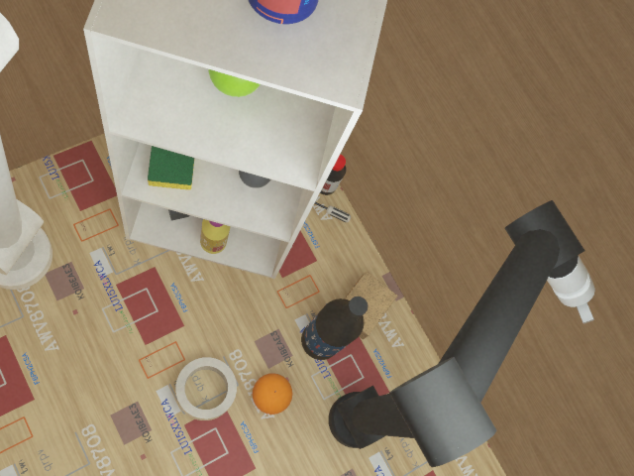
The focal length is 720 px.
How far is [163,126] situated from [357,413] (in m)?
0.55

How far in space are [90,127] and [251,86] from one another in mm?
1440

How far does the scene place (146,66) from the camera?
0.98 metres

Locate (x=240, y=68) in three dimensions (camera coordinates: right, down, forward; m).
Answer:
(-0.079, -0.174, 0.743)

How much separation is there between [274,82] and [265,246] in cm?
69.2

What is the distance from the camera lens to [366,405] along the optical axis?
3.603ft

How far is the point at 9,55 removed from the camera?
63.1cm

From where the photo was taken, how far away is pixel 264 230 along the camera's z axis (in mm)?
1179

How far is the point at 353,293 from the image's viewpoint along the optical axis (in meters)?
1.38

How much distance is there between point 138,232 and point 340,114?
0.61 metres

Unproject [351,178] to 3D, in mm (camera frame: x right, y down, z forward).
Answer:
(111, -191, 2353)

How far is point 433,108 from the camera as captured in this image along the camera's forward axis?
2.49 metres

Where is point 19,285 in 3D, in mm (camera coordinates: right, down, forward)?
(-532, 84, 1280)

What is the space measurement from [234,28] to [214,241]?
1.999 feet

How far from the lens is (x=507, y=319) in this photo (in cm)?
82.5

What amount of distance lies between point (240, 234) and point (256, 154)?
460mm

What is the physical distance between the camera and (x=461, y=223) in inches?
93.59

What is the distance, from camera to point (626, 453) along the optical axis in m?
2.24
